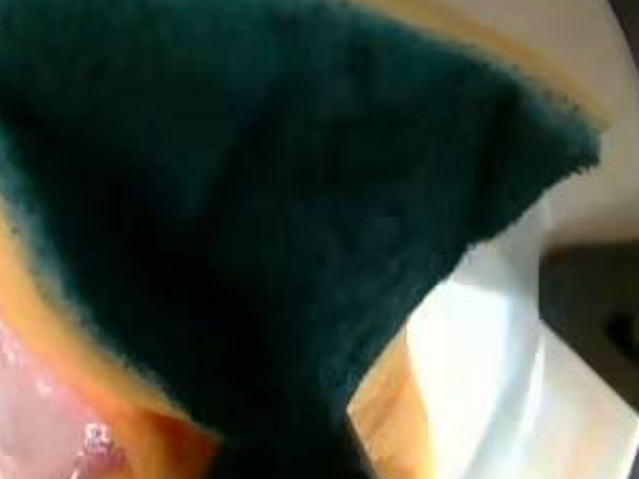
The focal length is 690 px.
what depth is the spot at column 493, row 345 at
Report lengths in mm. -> 139
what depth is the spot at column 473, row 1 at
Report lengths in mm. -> 116
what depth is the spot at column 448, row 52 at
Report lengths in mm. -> 115
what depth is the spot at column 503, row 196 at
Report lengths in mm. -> 125
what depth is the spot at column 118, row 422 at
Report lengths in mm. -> 107
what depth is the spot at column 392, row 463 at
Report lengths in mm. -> 122
